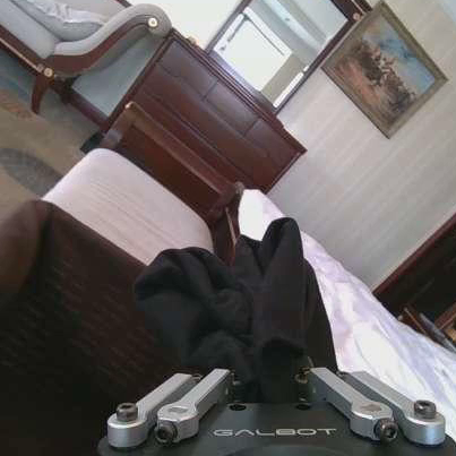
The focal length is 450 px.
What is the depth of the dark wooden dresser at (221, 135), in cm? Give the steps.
Physical size ≈ 110.8 cm
Edges: (140, 76), (280, 177)
Apparent size = √((280 − 140)² + (177 − 76)²) = 173 px
Depth = focal length × physical size / apparent size = 450 × 110.8 / 173 = 288.2 cm
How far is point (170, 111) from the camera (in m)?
2.819
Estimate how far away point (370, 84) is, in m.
3.356
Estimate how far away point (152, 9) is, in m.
2.365
